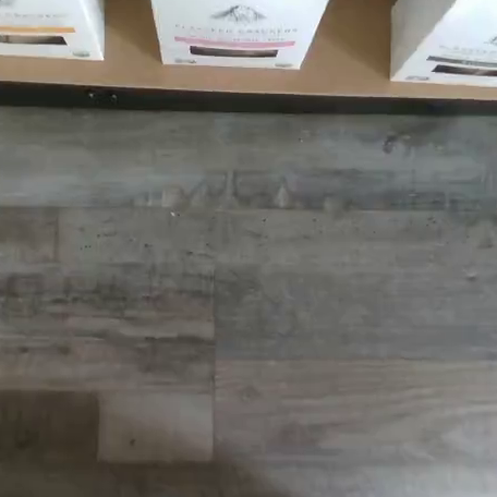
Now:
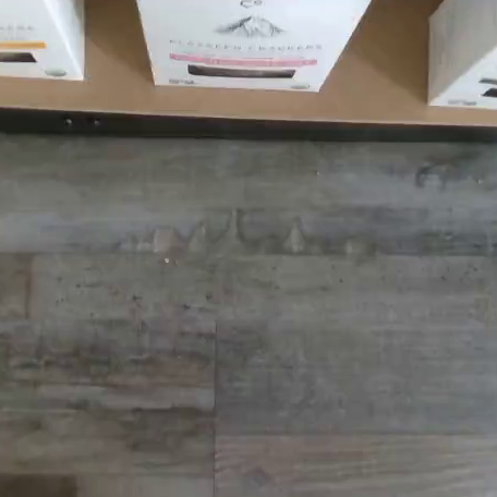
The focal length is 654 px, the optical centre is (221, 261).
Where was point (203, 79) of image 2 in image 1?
[202, 58]
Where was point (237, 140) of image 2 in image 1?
[232, 112]
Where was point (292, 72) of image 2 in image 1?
[275, 52]
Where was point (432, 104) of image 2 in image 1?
[393, 79]
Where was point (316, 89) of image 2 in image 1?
[297, 67]
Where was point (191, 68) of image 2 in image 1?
[192, 48]
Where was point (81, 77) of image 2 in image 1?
[101, 58]
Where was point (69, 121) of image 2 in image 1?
[91, 95]
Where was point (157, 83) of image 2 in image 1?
[165, 62]
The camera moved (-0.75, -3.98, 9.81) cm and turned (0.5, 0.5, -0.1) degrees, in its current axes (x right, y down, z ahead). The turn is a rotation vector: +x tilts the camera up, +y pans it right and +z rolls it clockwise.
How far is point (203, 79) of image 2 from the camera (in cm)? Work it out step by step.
Match in image 1: (202, 58)
Lens distortion: small
Without the rotation = (202, 58) rotated by (-0.5, -0.5, 0.1) degrees = (197, 64)
Shift in y = 64 - 79 = -15 px
Pixels from centre = 64 - 261 = -197 px
Depth = (focal length * move down - pixels from centre * move ahead) / shift = (654 * (-3.98) - (-197) * 9.81) / (-15) = (-2602.92 - (-1932.57)) / (-15) = -670.35 / (-15) = 44.7 cm
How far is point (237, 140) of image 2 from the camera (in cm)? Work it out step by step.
Match in image 1: (232, 112)
Lens distortion: small
Without the rotation = (232, 112) rotated by (-0.5, -0.5, 0.1) degrees = (227, 118)
Shift in y = 118 - 140 = -22 px
Pixels from centre = 118 - 261 = -143 px
Depth = (focal length * move down - pixels from centre * move ahead) / shift = (654 * (-3.98) - (-143) * 9.81) / (-22) = (-2602.92 - (-1402.83)) / (-22) = -1200.09 / (-22) = 54.5 cm
